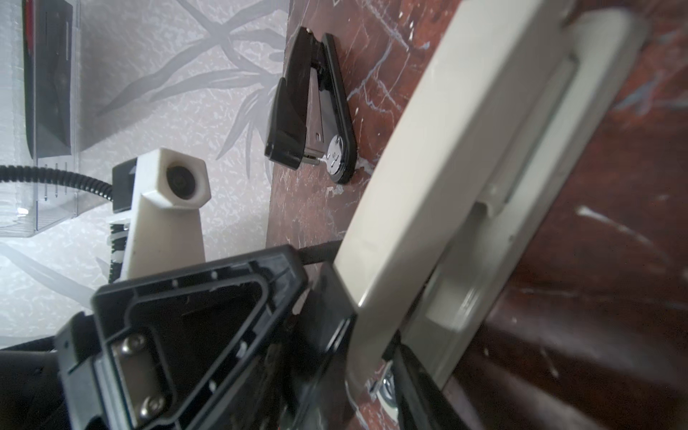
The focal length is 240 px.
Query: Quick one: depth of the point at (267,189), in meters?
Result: Approximately 0.570 meters.
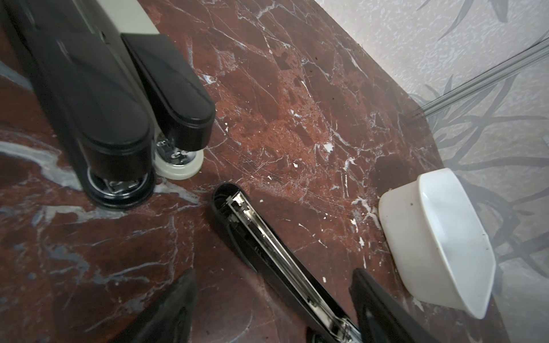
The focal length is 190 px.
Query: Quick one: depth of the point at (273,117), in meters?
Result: Approximately 0.229 meters.
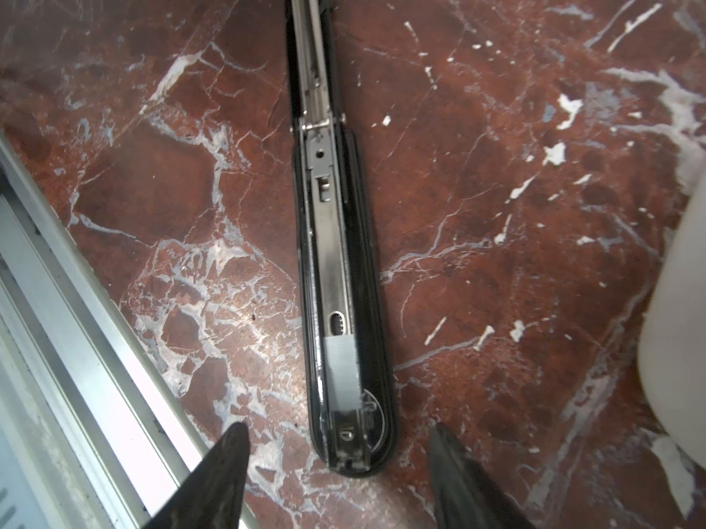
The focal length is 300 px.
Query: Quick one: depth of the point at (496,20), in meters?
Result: Approximately 0.165 meters.
